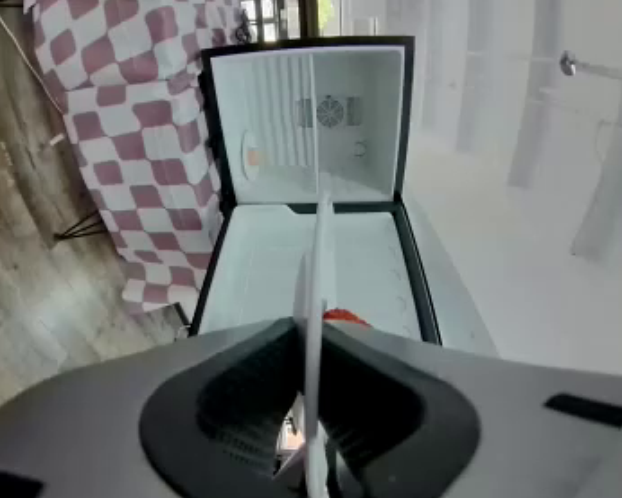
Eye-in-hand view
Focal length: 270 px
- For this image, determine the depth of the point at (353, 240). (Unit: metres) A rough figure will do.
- It's 0.62 metres away.
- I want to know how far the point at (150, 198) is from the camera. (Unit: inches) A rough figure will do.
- 23 inches or so.
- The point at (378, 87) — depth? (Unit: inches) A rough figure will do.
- Depth: 26 inches.
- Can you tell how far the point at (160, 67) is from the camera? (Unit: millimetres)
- The depth is 391 millimetres.
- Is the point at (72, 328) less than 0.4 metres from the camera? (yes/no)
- No.
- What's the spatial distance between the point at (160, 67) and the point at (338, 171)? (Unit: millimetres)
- It's about 565 millimetres.
